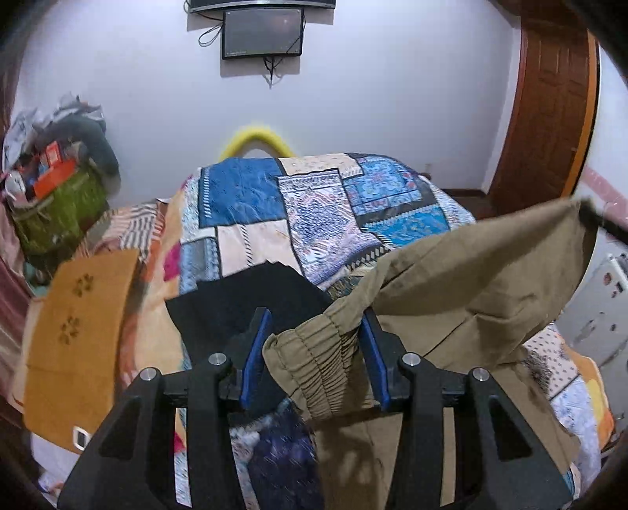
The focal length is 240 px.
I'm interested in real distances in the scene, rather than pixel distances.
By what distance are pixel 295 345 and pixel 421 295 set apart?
0.080 m

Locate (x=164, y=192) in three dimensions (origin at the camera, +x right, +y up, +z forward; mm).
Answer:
(-907, 365, 1212)

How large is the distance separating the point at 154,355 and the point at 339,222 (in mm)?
478

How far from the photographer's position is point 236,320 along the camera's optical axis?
1.185ft

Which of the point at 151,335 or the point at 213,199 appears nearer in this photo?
the point at 151,335

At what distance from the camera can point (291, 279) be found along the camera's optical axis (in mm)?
434

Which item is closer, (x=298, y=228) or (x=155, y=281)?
(x=155, y=281)

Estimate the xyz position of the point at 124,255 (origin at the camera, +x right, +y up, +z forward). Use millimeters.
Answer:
(-486, -6, 474)

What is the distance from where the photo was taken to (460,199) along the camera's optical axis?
1.847 m

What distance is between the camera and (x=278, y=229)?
528 mm

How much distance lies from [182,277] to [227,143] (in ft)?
3.364

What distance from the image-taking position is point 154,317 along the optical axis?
0.341 m

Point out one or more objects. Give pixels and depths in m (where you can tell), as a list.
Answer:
- folded black garment [251, 302]
- gathered elastic waistband [318, 365]: 0.106 m
- khaki pants [463, 286]
- patchwork quilt [314, 204]: 0.577 m
- orange-brown board [79, 322]
- cluttered green bag [55, 212]

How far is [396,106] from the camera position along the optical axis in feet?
4.112

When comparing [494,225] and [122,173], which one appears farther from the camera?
[122,173]

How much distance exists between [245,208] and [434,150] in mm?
1618

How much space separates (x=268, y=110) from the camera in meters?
1.108

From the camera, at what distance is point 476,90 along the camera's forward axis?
4.038 ft
